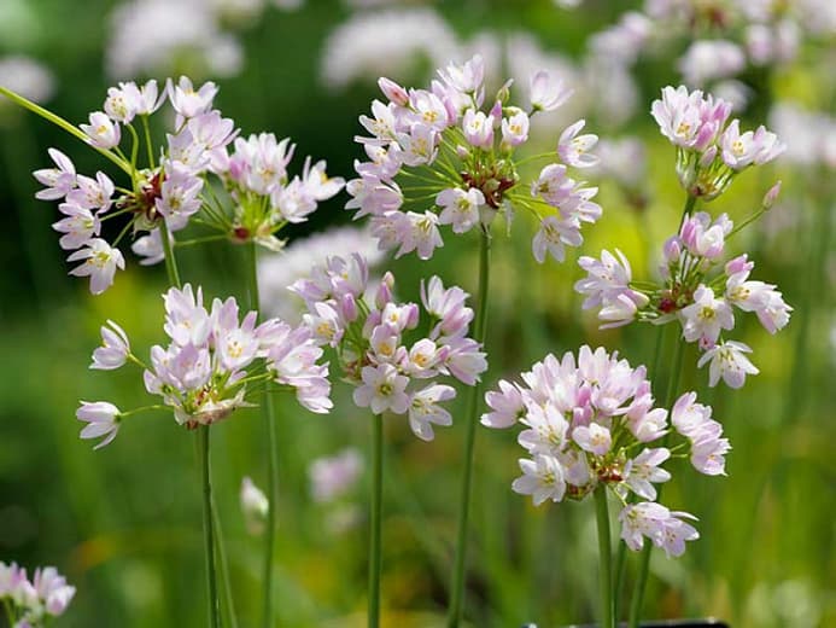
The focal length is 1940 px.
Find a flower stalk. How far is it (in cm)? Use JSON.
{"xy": [647, 550], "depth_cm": 60.4}
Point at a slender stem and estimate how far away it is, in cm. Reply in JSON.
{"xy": [670, 401], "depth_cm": 59.5}
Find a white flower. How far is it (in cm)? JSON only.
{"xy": [383, 389], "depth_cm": 57.1}
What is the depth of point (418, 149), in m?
0.574
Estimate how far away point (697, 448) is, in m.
0.562
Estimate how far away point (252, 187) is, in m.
0.630
